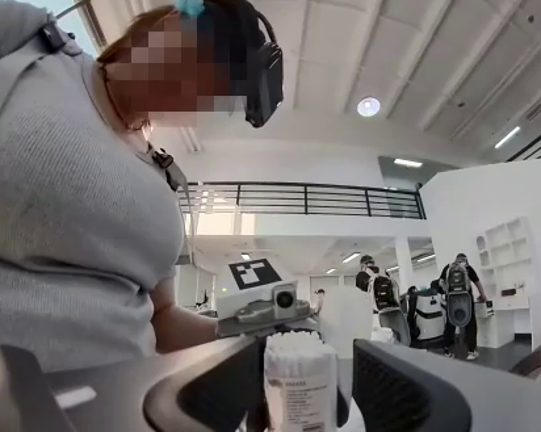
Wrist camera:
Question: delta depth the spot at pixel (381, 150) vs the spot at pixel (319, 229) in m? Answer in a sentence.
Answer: The spot at pixel (381, 150) is farther by 1.03 metres.

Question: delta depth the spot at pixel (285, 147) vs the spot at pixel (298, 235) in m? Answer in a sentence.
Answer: The spot at pixel (285, 147) is farther by 1.10 metres.

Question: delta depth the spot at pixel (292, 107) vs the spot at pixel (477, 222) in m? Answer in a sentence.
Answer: The spot at pixel (292, 107) is farther by 2.94 metres.

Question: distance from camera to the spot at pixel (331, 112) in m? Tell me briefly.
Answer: About 5.40 metres.

